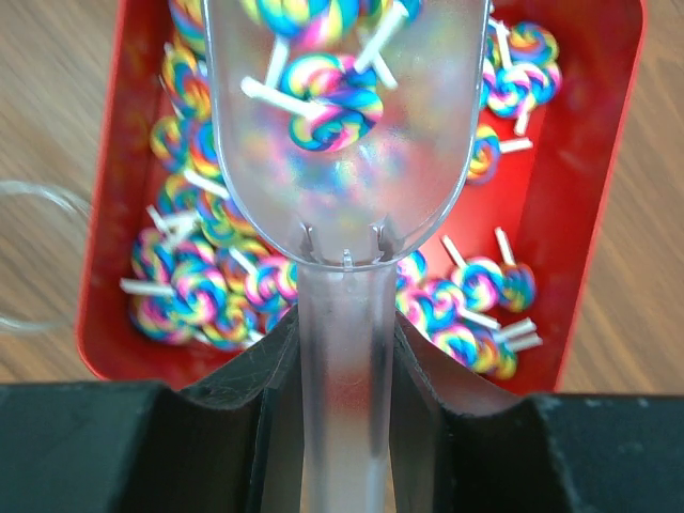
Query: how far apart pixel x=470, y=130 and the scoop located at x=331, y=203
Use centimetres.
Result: 3.7 cm
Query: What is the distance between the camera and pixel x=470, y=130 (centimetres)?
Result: 9.8 cm
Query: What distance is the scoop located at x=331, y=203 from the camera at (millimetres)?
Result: 101 mm
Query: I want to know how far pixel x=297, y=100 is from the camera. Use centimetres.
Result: 9.5 cm
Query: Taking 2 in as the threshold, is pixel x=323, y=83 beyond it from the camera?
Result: Yes
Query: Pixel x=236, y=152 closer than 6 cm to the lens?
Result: No
